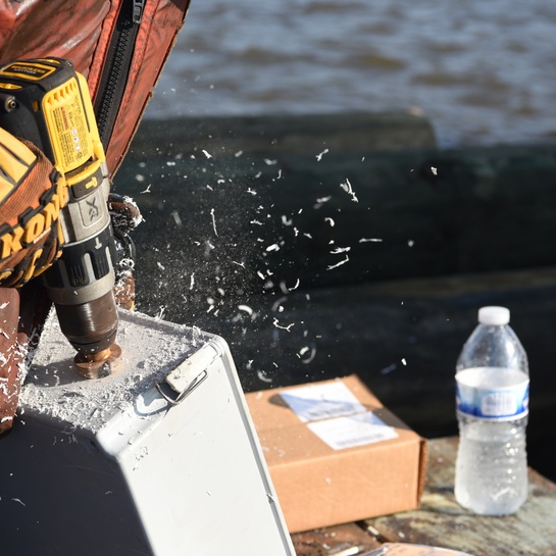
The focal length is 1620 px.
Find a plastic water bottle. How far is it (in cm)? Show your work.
Location: (493, 417)
Opposite edges: (491, 513), (493, 307)
Size in pixels = sqrt((493 - 491)^2 + (513 - 307)^2) = 206 px
Real size: about 20.3 cm
Depth = focal length * real size / size in pixels = 1620 * 20.3 / 206 = 159.6 cm
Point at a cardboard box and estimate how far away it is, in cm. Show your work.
Location: (337, 453)
Opposite edges: (245, 398), (420, 496)
Size in pixels = sqrt((420 - 245)^2 + (496 - 398)^2) = 201 px
Real size: about 18.7 cm
Depth = focal length * real size / size in pixels = 1620 * 18.7 / 201 = 150.7 cm
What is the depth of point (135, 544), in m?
1.12
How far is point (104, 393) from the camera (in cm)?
113.0
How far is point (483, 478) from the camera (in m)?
1.58
